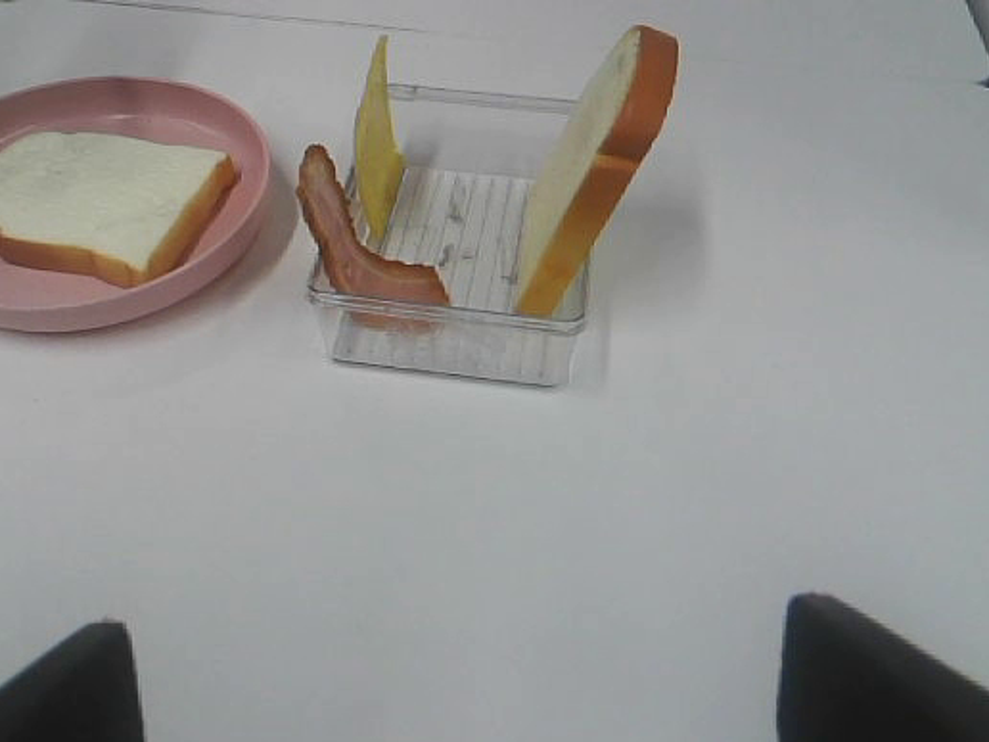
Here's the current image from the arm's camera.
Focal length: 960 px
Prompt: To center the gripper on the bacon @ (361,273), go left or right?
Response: left

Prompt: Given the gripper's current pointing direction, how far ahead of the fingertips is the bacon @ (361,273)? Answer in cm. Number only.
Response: 36.2

